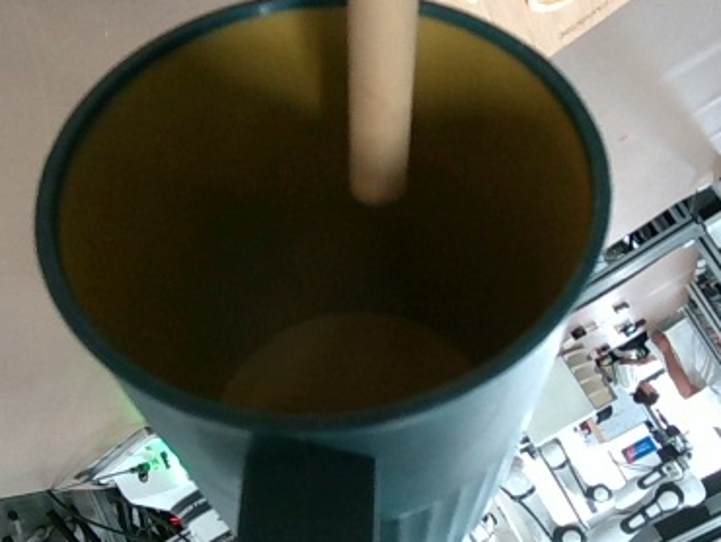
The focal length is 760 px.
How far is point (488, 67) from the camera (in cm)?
12.9
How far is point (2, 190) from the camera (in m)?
0.48
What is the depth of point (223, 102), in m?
0.14
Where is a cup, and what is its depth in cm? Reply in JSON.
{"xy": [336, 357], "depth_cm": 19.2}
